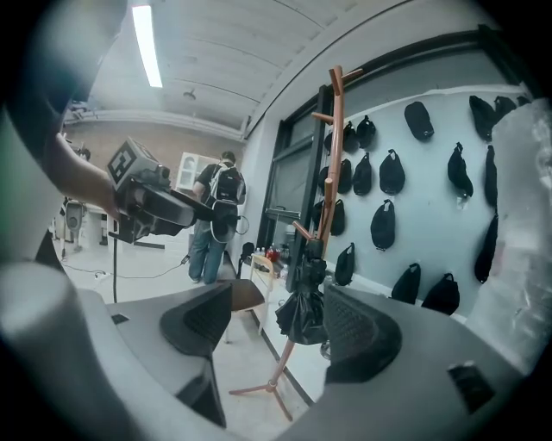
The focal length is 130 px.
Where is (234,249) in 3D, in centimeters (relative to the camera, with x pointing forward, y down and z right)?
(219.8, 51.1, -73.3)

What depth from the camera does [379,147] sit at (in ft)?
2.16

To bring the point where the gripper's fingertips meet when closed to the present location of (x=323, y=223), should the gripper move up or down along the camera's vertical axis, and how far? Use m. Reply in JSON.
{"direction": "up", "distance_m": 0.044}

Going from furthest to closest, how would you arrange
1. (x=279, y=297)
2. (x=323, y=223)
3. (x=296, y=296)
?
1. (x=279, y=297)
2. (x=323, y=223)
3. (x=296, y=296)

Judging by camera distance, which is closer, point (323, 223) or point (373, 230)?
point (323, 223)

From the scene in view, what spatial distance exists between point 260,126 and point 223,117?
38.00 inches

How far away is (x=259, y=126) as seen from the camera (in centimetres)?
203.1

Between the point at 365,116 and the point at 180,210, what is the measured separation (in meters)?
1.25

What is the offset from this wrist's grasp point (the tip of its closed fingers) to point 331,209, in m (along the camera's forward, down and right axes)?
(0.224, -0.081, 0.155)

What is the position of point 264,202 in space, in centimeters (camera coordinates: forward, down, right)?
(194.2, -26.3, -17.5)

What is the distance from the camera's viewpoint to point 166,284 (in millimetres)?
1245

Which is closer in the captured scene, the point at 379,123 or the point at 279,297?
the point at 379,123

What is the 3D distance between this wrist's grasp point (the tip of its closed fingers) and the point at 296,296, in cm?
23.8

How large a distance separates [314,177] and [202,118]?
2.67m

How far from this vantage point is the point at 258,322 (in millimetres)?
1038

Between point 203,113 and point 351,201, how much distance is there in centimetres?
305.6

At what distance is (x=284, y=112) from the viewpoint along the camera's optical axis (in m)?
1.70

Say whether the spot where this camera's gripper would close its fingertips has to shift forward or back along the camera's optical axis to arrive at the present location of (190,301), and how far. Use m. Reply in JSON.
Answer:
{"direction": "back", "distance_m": 0.049}

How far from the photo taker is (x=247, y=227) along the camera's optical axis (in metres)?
1.89

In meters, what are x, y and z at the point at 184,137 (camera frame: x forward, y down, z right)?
(2.059, -1.688, -1.865)

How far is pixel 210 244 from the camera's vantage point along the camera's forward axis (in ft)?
4.75

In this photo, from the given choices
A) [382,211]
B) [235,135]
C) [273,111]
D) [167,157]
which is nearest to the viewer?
[382,211]

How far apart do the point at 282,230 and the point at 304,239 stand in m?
0.78

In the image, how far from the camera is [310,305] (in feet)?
0.87

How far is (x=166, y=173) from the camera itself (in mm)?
192

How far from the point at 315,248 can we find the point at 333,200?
13.5cm

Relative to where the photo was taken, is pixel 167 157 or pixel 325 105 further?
pixel 167 157
